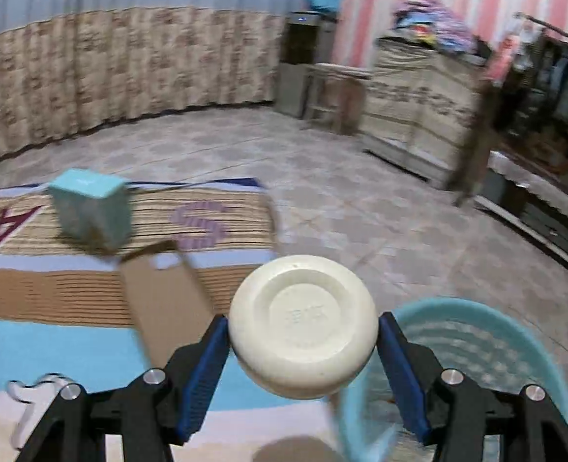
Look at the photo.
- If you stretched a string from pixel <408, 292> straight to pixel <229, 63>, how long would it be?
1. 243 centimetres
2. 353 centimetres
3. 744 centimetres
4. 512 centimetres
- 1.
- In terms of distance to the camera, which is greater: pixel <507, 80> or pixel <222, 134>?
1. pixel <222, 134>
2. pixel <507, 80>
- 1.
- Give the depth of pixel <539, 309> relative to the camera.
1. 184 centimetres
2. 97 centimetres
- 2.
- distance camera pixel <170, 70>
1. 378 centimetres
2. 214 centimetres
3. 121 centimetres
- 2.
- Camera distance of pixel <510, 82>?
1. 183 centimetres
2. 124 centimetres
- 2.
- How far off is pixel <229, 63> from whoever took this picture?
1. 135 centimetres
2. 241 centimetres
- 2.
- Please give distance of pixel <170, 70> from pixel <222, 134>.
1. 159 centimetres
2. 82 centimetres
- 2.
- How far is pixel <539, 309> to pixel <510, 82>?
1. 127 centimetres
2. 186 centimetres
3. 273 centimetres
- 1.
